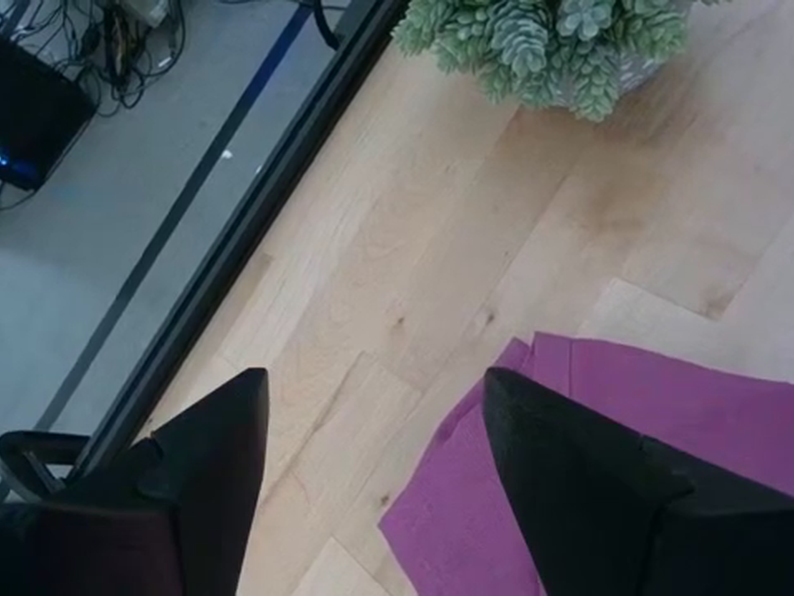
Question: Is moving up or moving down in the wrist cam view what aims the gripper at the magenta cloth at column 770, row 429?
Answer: Down.

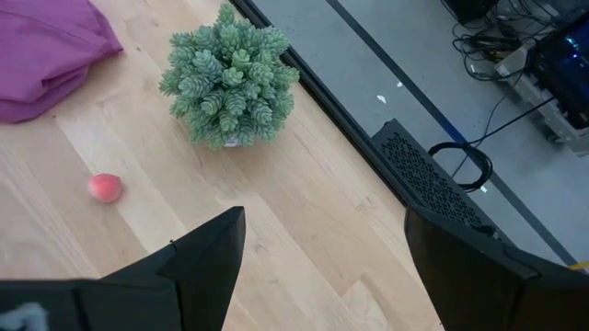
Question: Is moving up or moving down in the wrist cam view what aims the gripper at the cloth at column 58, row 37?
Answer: Up.

